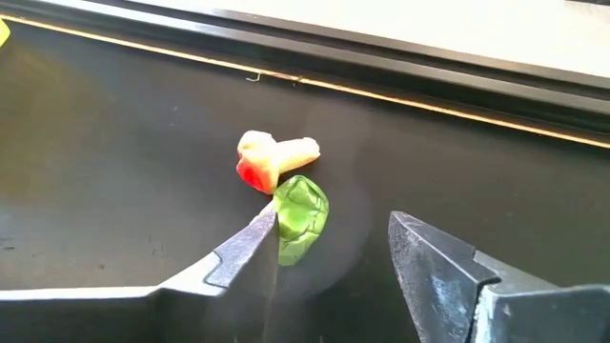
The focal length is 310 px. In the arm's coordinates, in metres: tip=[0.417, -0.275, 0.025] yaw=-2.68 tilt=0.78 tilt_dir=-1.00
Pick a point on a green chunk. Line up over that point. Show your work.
Green chunk: at (302, 211)
Spot straight below the gripper: (342, 241)
Offset right in the image ≈ -0.015 m
Offset up in the image ≈ 0.010 m
Image right, in the arm's axes = (cos(yaw), sin(yaw)) = (cos(-2.68), sin(-2.68)) = (-0.895, -0.445)
Image up, in the arm's axes = (-sin(yaw), cos(yaw)) = (0.445, -0.895)
Move = offset right · image right + offset up · image up = -0.015 · (-0.895, -0.445) + 0.010 · (0.445, -0.895) = (0.018, -0.002) m
Goal = tip + move = (0.417, -0.275) + (0.018, -0.002) = (0.435, -0.277) m
Distance to move = √(0.018² + (-0.002)²) = 0.018 m
Lined up already (within 0.02 m)? 0.018 < 0.02, so yes
